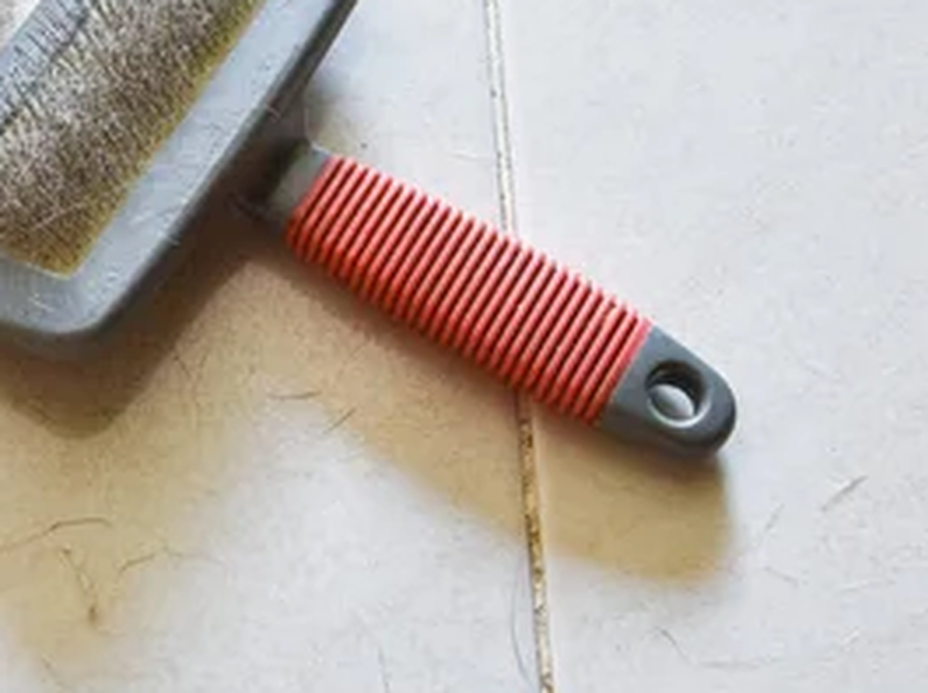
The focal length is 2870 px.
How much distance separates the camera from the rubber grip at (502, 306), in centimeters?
I'd estimate 56 centimeters.
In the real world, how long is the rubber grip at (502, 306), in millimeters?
Estimated 95 millimeters.
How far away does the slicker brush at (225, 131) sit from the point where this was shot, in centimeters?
56 centimeters, roughly.
